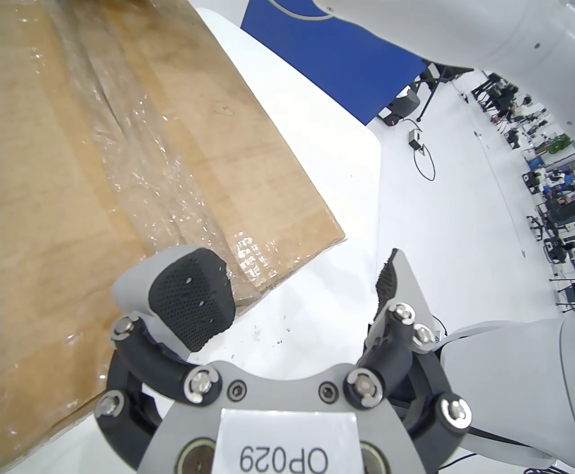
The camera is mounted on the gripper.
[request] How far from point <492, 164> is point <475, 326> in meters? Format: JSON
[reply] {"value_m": 4.77}
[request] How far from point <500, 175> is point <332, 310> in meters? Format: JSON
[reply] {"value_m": 5.02}
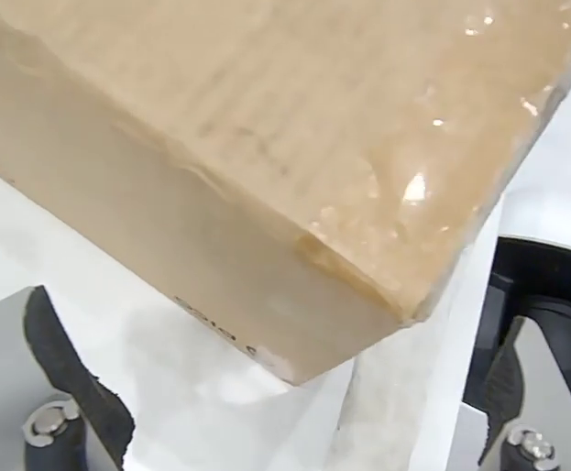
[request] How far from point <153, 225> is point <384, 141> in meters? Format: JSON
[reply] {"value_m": 0.09}
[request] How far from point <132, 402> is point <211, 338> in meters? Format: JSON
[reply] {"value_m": 0.05}
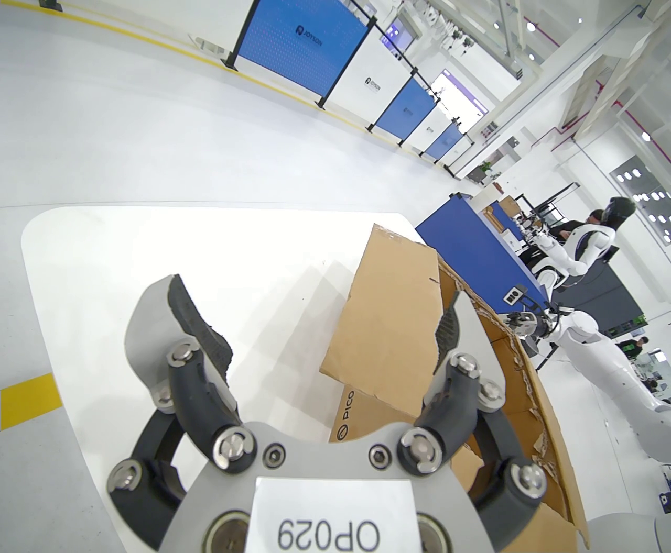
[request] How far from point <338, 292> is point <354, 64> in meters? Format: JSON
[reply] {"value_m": 3.74}
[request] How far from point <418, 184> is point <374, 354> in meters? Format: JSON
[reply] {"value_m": 4.53}
